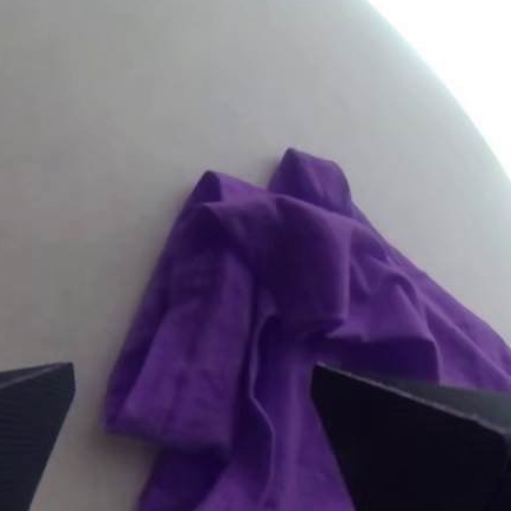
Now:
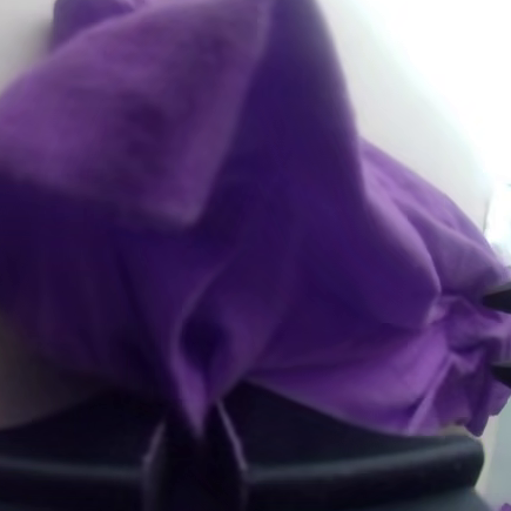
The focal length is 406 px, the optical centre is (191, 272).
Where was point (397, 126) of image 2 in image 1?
[478, 260]
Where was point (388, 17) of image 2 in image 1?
[493, 163]
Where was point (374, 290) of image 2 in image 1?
[421, 367]
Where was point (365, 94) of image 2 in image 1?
[457, 236]
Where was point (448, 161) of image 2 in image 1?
out of view
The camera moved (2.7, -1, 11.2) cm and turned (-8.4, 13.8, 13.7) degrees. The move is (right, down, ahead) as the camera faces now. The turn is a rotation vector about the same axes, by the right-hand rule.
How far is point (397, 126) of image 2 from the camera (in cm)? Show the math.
Same point in image 1: (478, 260)
Lens distortion: too large to triangulate
Depth ≈ 26.6 cm
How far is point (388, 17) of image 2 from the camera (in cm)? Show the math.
Same point in image 1: (493, 163)
Lens distortion: too large to triangulate
Depth ≈ 30.8 cm
